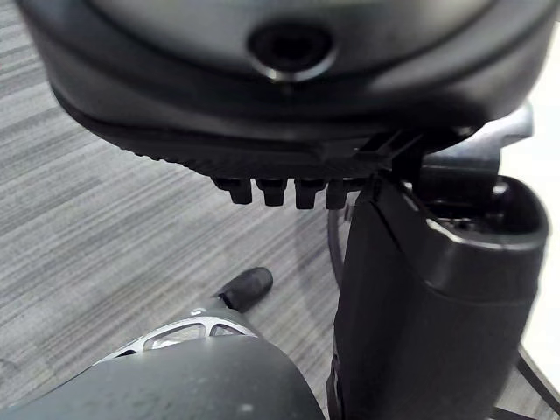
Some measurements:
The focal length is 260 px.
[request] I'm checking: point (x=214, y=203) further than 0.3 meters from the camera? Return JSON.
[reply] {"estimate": true}
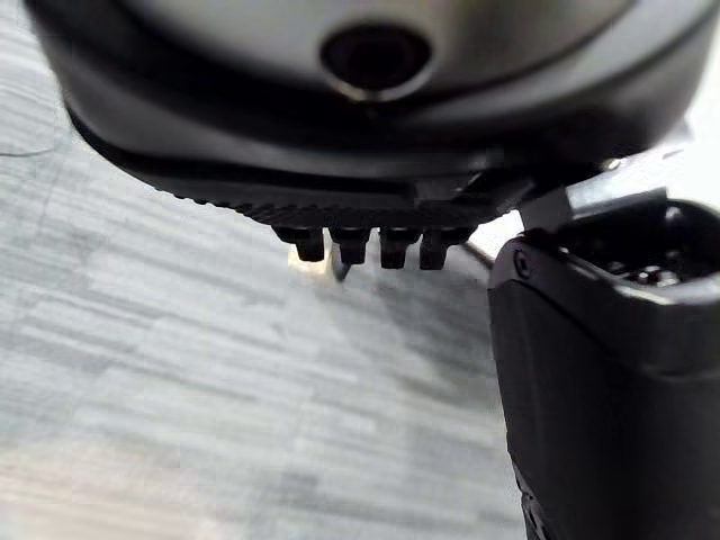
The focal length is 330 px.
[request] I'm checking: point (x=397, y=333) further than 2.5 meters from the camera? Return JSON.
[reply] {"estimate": false}
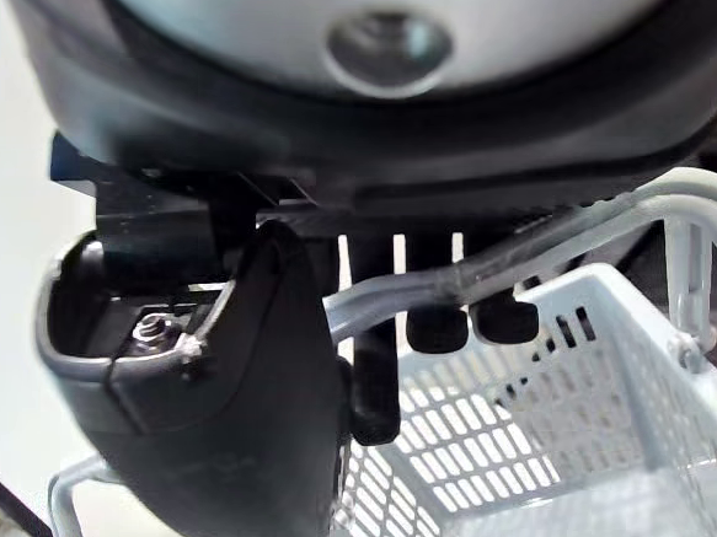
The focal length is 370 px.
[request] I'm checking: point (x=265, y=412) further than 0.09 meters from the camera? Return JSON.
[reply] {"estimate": false}
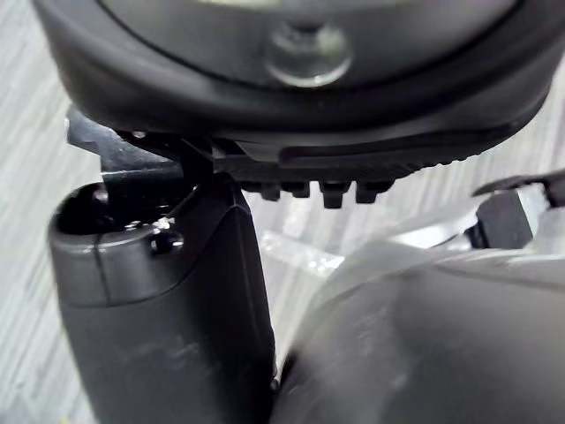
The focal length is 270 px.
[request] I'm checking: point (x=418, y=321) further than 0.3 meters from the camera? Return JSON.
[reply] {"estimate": false}
